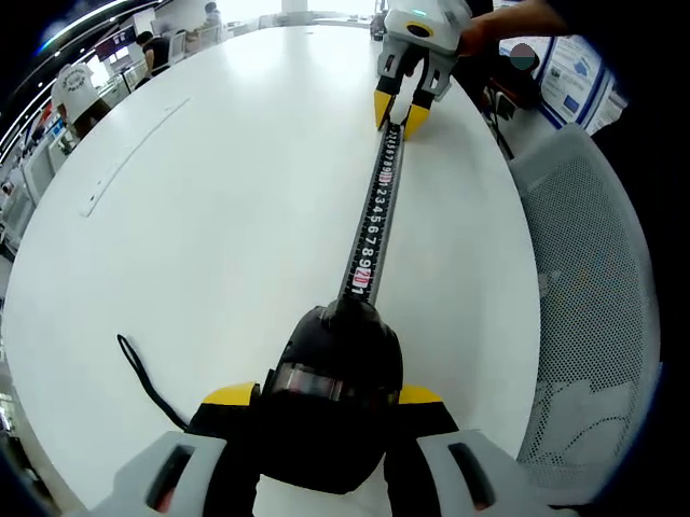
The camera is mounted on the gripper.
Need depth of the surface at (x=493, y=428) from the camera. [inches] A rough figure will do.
5
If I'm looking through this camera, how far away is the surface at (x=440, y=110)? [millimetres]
285
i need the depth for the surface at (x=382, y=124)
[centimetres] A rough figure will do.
23
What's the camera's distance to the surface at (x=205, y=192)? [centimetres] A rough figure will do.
19
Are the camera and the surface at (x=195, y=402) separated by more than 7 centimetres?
Yes
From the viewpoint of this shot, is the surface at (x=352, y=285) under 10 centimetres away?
No
